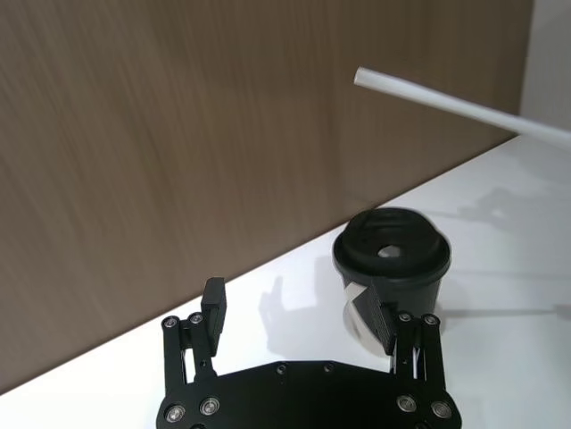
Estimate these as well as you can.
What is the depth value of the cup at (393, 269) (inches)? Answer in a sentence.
The cup at (393, 269) lies at roughly 9.5 inches from the camera.
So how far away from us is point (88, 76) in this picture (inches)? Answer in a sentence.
Seen from the camera, point (88, 76) lies at a depth of 11.5 inches.
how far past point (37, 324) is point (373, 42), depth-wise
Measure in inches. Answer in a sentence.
Behind point (37, 324), at a greater camera distance, sits point (373, 42), by 3.4 inches.
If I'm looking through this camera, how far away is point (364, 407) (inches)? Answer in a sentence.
The estimated depth of point (364, 407) from the camera is 4.1 inches.
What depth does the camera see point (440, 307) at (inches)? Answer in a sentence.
The depth of point (440, 307) is 12.5 inches.
